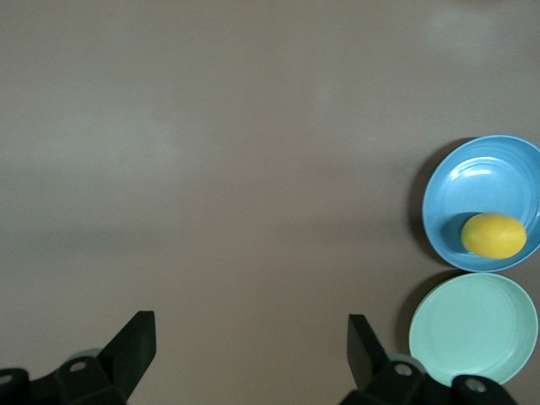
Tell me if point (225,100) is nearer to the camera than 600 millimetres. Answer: Yes.
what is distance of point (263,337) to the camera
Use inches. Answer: 19.8 inches.
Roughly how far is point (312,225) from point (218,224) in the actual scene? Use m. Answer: 0.137 metres.
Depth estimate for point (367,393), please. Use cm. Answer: 8.7 centimetres.
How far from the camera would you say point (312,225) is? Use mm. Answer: 478 millimetres.
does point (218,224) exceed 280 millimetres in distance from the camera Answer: Yes.
